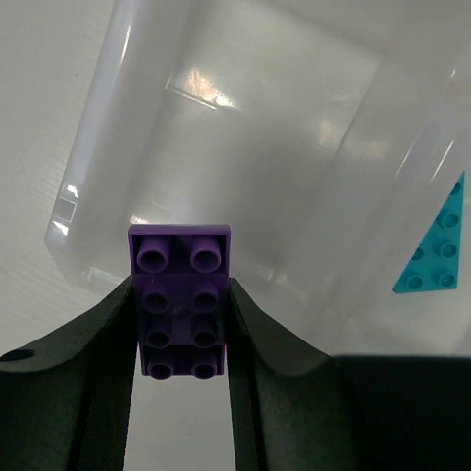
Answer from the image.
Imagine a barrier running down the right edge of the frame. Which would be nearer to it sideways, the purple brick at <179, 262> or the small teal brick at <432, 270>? the small teal brick
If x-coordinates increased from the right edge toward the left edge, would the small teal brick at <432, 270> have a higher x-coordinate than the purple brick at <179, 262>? no
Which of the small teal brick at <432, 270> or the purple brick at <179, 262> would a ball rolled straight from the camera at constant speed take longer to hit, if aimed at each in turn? the small teal brick
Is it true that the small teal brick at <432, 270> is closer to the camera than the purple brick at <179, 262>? no
